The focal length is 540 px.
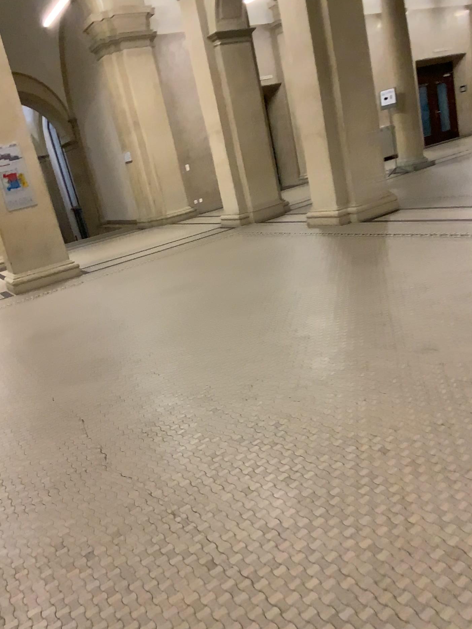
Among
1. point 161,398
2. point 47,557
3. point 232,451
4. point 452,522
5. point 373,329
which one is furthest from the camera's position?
point 373,329

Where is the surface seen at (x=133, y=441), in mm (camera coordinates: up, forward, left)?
(-668, 2831, 540)

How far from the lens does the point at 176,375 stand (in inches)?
141

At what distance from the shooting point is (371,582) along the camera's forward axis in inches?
65.1

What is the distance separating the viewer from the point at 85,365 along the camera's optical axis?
13.6ft

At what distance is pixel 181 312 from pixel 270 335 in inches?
51.3

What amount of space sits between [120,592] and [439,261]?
3820 millimetres

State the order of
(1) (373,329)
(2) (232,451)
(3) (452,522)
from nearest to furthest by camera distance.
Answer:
(3) (452,522) < (2) (232,451) < (1) (373,329)

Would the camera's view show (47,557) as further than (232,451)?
No

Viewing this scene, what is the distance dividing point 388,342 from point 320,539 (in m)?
1.72

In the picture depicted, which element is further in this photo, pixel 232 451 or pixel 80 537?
pixel 232 451

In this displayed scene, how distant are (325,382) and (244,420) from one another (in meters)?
0.53

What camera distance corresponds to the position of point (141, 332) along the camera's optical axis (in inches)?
183

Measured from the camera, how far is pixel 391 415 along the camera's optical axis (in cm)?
252

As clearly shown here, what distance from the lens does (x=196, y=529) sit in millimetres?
2050

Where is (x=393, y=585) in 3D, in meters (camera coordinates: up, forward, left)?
(-0.82, 1.63, -0.48)

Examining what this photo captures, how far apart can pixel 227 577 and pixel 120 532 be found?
1.77ft

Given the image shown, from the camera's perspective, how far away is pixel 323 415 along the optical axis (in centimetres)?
265

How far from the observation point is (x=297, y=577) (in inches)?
68.2

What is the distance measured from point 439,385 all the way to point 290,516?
1139mm

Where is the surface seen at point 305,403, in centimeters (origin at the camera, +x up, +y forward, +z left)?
(-47, 282, -36)

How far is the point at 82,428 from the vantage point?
3.12 m
